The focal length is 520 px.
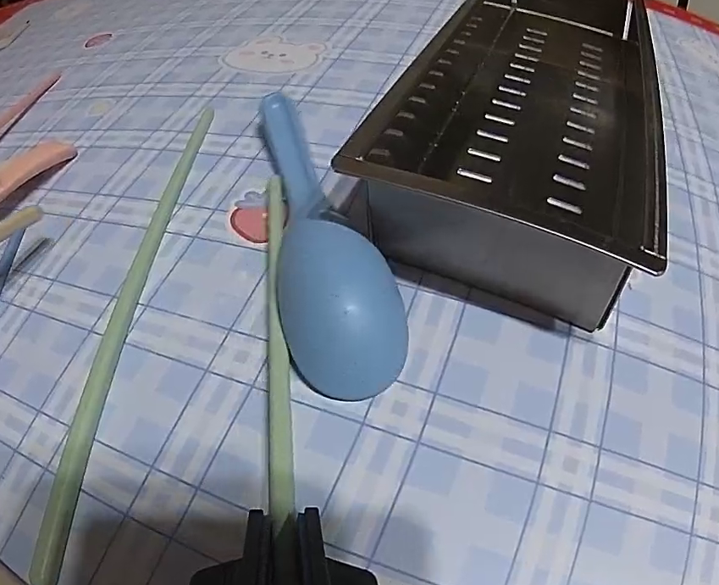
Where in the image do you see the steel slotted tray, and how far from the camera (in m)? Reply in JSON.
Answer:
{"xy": [529, 132], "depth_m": 0.225}

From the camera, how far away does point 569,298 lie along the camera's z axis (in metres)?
0.151

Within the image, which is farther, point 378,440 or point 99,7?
point 99,7

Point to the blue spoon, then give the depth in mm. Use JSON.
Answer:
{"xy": [340, 323], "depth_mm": 145}

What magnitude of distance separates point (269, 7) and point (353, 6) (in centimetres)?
6.4

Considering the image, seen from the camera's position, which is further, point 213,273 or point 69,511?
point 213,273

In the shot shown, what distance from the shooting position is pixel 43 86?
0.317 metres

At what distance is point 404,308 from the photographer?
15.8 cm

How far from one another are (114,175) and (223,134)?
0.183 feet

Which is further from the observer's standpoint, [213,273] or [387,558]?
[213,273]

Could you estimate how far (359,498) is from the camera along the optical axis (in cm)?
12.8

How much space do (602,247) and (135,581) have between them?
152mm

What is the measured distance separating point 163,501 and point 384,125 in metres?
0.132

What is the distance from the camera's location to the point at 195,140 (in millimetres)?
236

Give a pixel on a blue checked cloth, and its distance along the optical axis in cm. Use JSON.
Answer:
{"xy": [580, 505], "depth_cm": 12.3}

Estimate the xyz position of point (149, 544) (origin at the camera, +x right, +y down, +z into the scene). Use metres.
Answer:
(-0.056, 0.068, 0.121)

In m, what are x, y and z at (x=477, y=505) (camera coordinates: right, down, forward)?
(0.032, 0.054, 0.126)

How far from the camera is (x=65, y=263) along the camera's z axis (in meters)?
0.193

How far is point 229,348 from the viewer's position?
16.1 cm

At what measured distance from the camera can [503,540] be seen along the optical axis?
4.69 inches

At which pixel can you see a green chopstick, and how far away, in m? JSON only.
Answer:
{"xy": [277, 370], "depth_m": 0.153}
